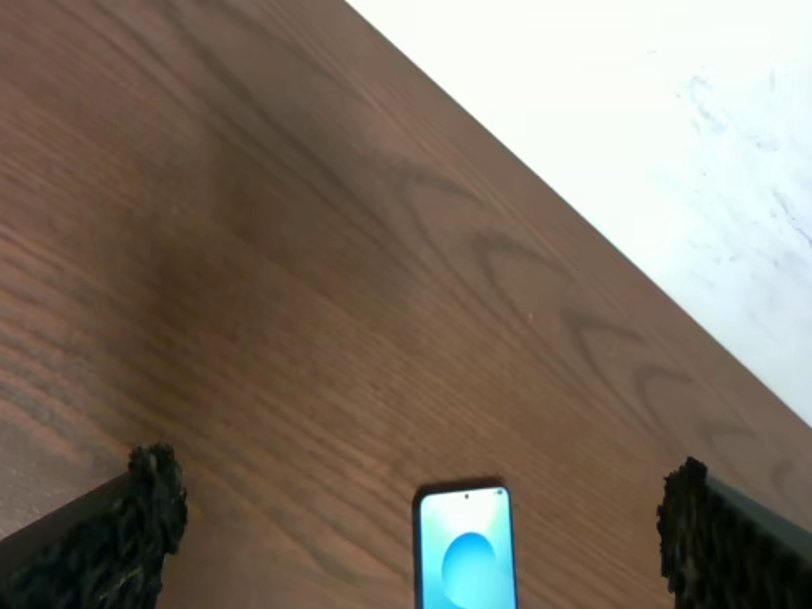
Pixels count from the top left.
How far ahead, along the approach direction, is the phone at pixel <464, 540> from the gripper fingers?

roughly 7.1in

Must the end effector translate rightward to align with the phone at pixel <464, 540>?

yes

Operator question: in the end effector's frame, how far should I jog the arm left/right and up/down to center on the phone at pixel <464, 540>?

right: 1.1in, then down: 8.7in

